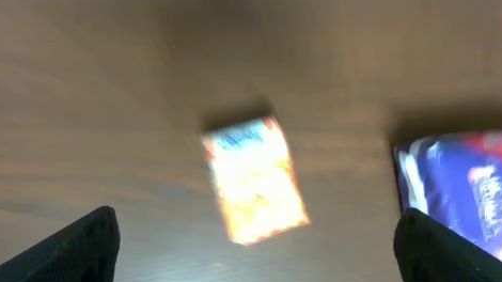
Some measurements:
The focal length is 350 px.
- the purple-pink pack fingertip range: 239 millimeters
